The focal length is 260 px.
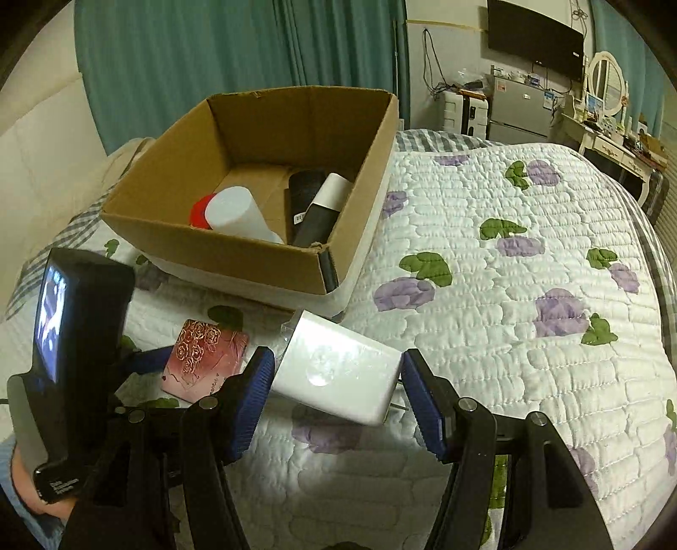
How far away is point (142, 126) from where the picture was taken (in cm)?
75.2

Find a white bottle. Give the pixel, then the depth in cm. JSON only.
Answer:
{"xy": [237, 214], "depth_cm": 13.9}

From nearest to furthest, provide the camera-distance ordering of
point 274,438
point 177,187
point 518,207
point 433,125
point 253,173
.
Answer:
point 274,438 < point 518,207 < point 177,187 < point 253,173 < point 433,125

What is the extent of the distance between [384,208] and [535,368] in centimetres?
19.5

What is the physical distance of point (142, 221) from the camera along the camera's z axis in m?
0.137

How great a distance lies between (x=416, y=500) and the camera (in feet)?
0.315

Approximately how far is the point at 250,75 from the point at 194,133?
154.7cm

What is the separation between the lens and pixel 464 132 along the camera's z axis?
3.941 ft

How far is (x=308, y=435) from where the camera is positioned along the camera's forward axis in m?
0.144

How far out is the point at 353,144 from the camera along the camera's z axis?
0.819 feet

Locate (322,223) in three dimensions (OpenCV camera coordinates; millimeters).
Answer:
(-11, -43, 181)

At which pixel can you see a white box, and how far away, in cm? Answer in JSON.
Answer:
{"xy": [339, 364], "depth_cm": 10.2}

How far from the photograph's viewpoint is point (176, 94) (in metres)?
0.825

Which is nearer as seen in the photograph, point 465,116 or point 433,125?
point 465,116

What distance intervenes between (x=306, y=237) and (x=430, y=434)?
14.1 cm

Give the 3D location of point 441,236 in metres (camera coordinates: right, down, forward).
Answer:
(0.091, -0.043, 0.216)

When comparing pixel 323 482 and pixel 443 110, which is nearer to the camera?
pixel 323 482

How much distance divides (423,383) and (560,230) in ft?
0.724

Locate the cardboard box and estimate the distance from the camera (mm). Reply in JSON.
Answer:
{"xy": [237, 250], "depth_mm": 130}

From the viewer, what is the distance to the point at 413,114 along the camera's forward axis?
5.163 feet
